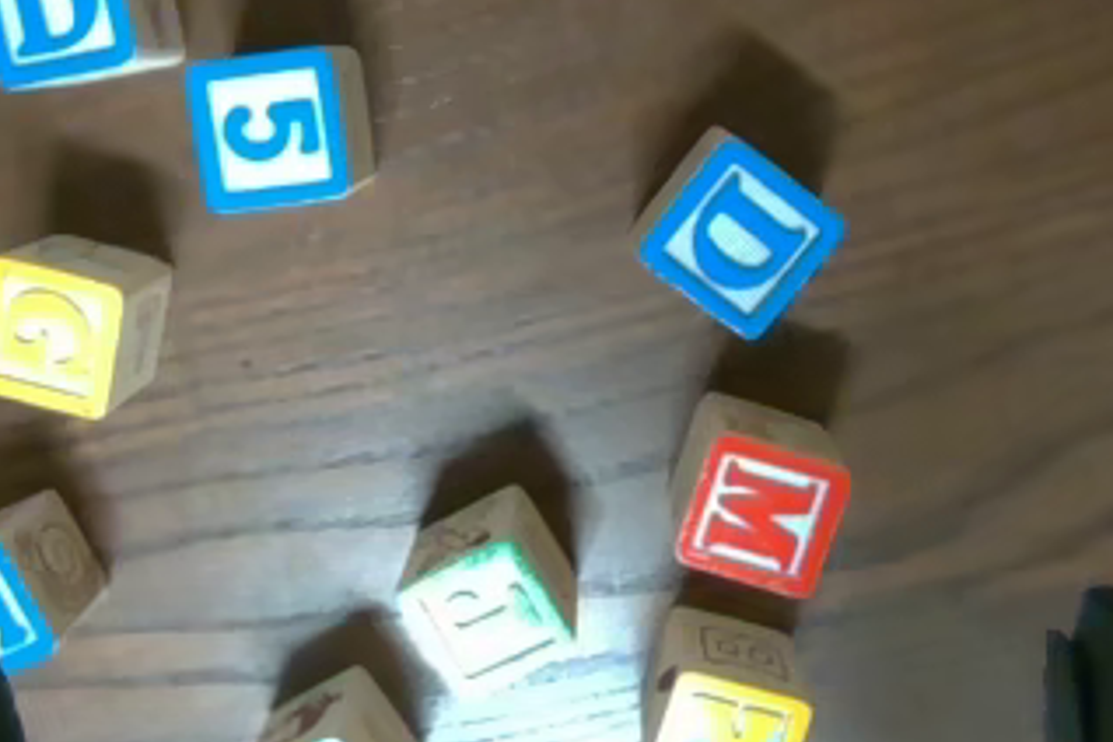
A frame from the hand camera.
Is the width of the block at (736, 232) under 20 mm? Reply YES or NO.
NO

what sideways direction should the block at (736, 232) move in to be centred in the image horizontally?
left

